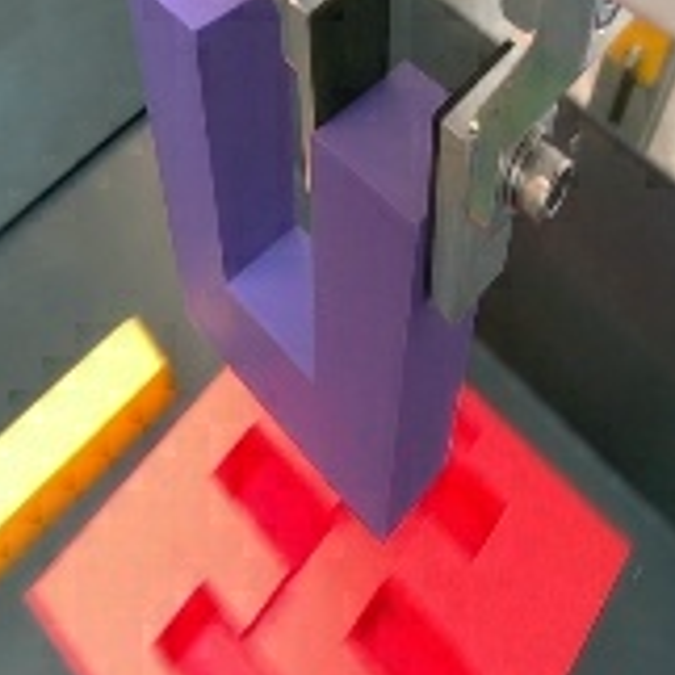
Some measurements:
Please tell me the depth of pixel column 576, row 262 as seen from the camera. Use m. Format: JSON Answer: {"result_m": 0.397}
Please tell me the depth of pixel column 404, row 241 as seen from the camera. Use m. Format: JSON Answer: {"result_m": 0.133}
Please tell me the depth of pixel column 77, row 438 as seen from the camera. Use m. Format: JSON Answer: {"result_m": 0.398}
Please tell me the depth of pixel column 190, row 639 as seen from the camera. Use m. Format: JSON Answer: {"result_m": 0.368}
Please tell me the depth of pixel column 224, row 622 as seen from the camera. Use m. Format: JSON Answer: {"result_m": 0.378}
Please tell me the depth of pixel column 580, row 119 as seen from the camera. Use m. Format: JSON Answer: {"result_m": 0.365}
